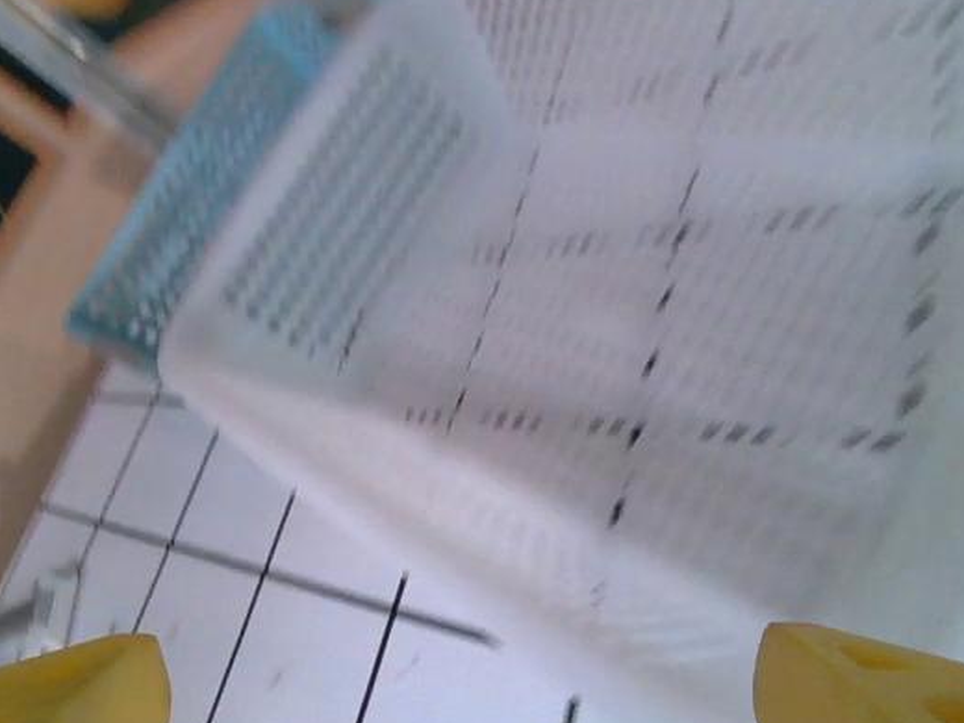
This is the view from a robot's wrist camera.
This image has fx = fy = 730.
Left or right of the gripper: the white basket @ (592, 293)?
right
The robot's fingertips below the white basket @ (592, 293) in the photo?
yes
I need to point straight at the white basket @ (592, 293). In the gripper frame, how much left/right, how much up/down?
right 7.0cm; down 4.0cm
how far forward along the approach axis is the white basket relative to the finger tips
27.2cm
